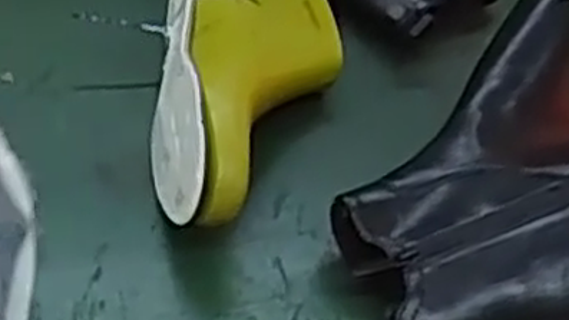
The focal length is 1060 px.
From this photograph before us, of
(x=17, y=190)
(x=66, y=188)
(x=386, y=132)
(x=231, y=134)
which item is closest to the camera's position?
(x=17, y=190)

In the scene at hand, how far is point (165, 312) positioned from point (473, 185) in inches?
7.31

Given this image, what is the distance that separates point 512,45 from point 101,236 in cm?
28.3

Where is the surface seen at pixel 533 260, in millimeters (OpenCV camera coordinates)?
(129, 52, 564)

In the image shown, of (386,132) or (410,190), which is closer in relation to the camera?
(410,190)

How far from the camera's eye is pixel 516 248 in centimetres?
56.6

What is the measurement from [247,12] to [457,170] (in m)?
0.17

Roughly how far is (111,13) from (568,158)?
0.33 m

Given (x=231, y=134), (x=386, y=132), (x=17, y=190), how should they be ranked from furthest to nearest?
(x=386, y=132) > (x=231, y=134) > (x=17, y=190)

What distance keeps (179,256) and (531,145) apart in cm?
21.3

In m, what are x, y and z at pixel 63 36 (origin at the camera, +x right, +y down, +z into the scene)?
(-0.152, -0.085, 0.724)

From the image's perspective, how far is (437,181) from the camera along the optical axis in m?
0.60

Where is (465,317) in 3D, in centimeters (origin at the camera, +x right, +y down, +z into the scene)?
(9.3, 8.2, 55.6)

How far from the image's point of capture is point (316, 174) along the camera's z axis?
664 millimetres

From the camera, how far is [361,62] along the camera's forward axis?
2.503 ft

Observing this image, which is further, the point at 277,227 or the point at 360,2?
the point at 360,2

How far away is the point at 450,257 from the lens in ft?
1.86

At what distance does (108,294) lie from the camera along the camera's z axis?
1.897ft

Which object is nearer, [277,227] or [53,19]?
[277,227]

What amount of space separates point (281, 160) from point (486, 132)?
0.409 ft

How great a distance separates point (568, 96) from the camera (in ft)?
2.24

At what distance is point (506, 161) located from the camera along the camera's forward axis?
0.62 m

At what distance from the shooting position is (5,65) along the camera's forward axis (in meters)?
0.70
